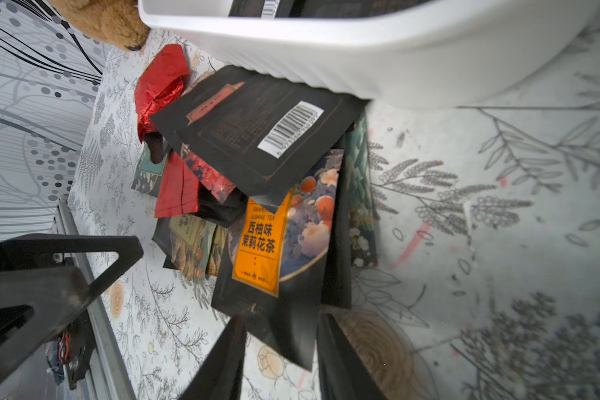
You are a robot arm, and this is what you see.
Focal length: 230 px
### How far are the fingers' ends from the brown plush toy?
404 mm.

